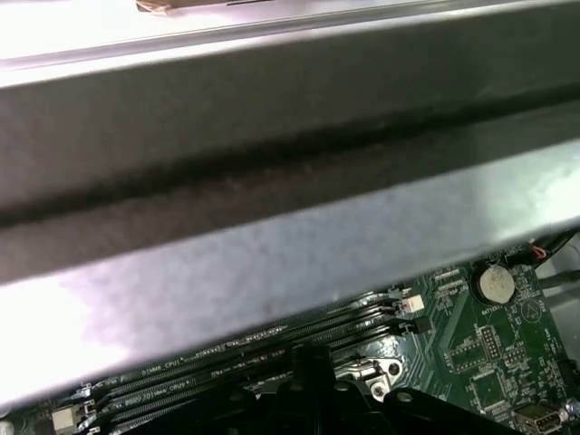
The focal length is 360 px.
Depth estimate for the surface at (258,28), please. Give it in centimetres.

22.0 cm

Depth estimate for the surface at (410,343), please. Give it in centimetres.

17.8 cm

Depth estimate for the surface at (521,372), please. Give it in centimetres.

18.5 cm

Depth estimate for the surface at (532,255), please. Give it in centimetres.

18.3 cm

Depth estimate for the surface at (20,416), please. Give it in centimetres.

14.5 cm

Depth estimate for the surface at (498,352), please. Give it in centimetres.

18.5 cm

